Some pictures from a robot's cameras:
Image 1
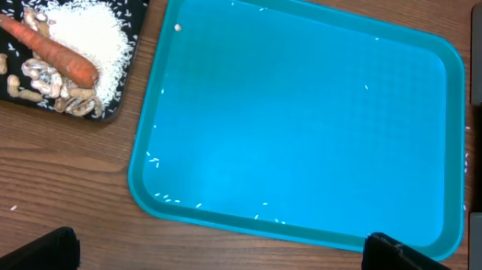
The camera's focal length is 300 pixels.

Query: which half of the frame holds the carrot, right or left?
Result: left
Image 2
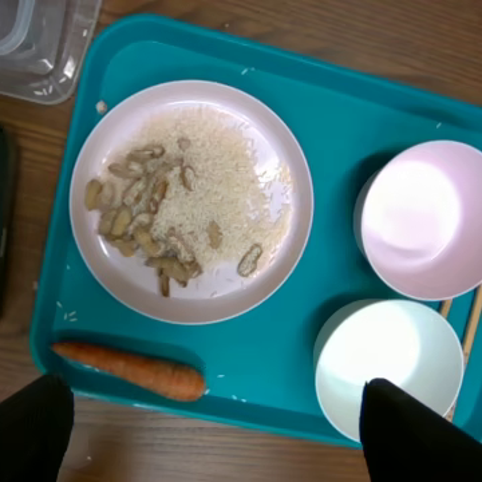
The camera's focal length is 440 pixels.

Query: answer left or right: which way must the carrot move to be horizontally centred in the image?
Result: right
